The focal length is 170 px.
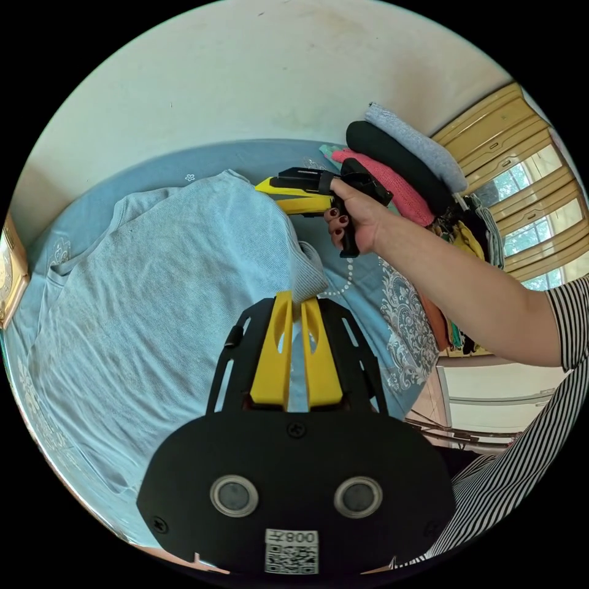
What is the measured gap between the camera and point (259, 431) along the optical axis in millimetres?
47

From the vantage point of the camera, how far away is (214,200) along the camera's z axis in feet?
1.21

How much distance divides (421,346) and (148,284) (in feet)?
2.97

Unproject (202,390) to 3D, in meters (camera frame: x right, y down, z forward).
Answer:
(-0.184, 0.177, 0.272)

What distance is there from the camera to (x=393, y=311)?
1.840 feet

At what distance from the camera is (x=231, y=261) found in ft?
1.20

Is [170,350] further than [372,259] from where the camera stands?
No

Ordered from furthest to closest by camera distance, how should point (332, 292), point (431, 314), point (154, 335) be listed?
point (431, 314), point (332, 292), point (154, 335)

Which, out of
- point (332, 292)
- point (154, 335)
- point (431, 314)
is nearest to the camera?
point (154, 335)

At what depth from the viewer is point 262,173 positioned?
0.46 metres

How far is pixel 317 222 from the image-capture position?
0.50 m

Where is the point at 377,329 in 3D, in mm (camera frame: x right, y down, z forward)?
(253, 100, 505)

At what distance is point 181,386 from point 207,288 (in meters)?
0.20

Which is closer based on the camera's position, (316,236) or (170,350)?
(170,350)

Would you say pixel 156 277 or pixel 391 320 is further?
pixel 391 320

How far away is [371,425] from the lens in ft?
0.15

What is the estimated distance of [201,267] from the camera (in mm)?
334

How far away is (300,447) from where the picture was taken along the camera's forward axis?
42 mm

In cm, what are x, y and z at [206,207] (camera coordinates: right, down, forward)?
(-22.9, -22.8, 35.9)

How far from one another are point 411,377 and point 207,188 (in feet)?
2.97

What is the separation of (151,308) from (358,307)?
1.743 ft

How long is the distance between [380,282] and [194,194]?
0.64 meters

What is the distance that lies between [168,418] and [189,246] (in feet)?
1.21
